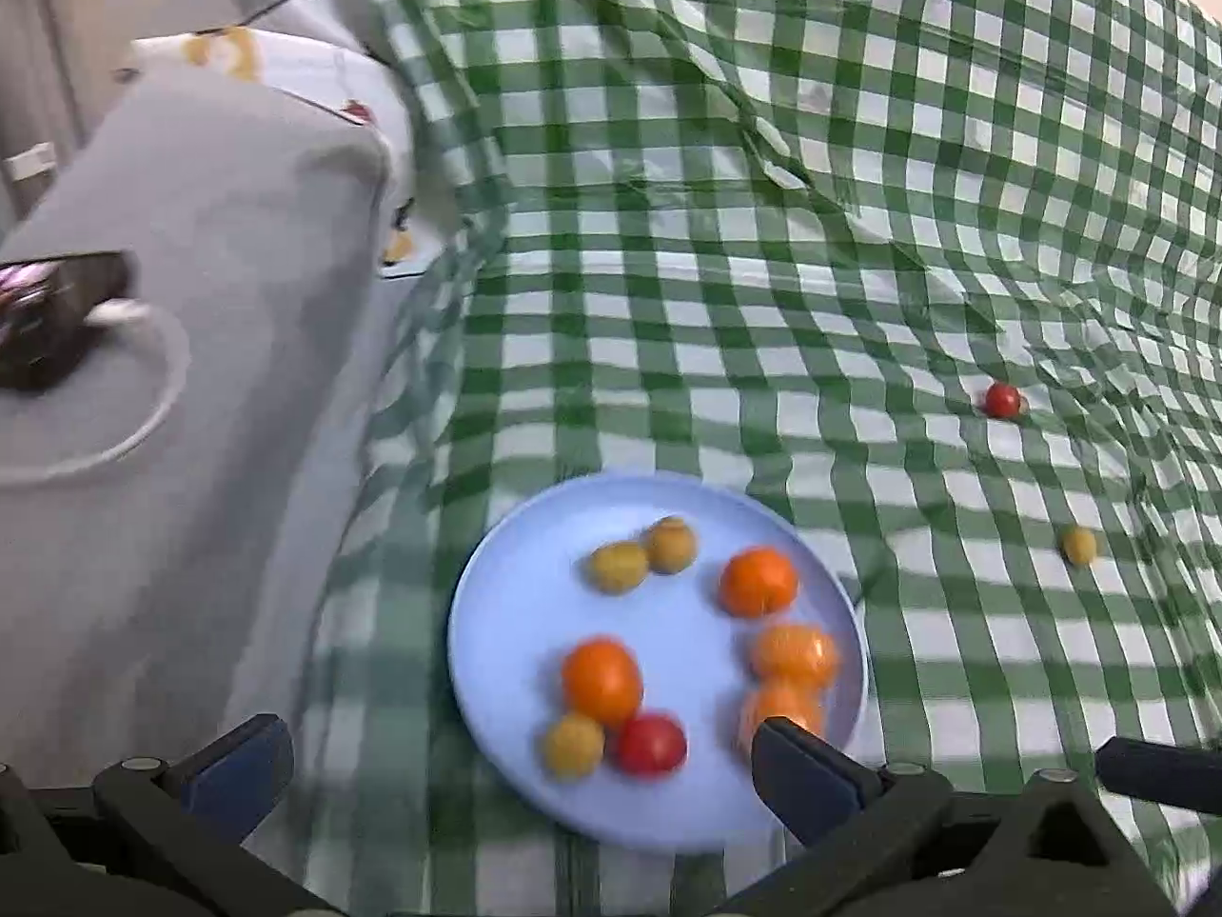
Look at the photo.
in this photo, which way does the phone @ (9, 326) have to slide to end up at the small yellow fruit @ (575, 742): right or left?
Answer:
right
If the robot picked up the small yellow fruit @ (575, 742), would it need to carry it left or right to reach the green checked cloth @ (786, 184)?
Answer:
right
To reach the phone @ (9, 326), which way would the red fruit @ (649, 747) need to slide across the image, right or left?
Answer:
left
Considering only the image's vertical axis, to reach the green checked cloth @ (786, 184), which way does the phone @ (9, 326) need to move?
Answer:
up
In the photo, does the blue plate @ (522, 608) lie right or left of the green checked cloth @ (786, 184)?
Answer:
left
